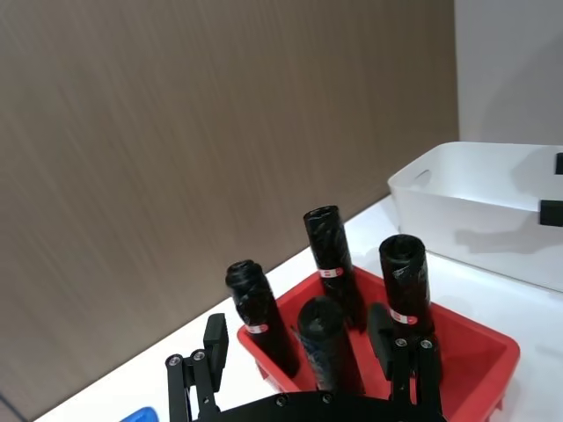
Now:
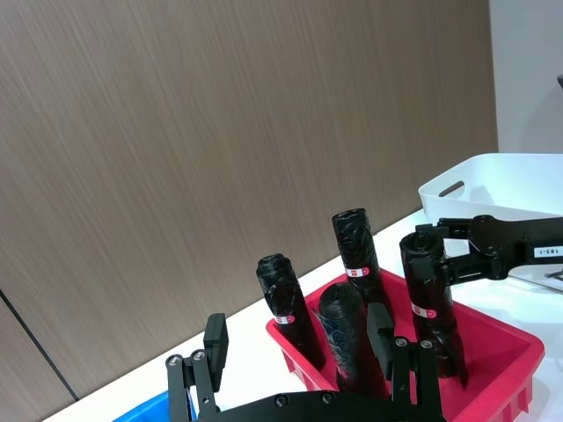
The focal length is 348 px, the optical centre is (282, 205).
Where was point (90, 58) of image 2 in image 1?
[14, 33]
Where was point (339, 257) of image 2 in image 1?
[309, 252]
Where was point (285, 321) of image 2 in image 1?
[258, 330]
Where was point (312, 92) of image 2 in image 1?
[278, 77]
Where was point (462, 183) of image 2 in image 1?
[428, 171]
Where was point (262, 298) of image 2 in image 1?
[229, 296]
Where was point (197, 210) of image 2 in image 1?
[155, 208]
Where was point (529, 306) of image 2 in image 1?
[496, 298]
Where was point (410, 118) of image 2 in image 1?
[377, 104]
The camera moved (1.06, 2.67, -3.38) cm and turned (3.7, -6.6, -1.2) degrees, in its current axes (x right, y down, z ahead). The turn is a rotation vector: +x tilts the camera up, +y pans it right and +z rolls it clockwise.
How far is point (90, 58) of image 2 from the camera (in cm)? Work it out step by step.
Same point in image 1: (14, 33)
Lens distortion: small
Corrected for the turn = (14, 33) rotated by (-3.7, 6.6, 1.2) degrees = (82, 67)
Disparity in y = 67 - 58 = 9 px, too small to triangulate
Estimated depth ~ 45.0 cm
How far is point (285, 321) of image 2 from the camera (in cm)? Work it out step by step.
Same point in image 1: (258, 330)
Lens distortion: small
Corrected for the turn = (258, 330) rotated by (-3.7, 6.6, 1.2) degrees = (295, 356)
Disparity in y = 356 - 321 = 35 px
Pixels from centre = 356 - 205 = 151 px
Depth = (focal length * move down - pixels from centre * move ahead) / disparity = (348 * 2.67 - 151 * (-3.38)) / 35 = (929.16 - (-510.38)) / 35 = 1439.54 / 35 = 41.1 cm
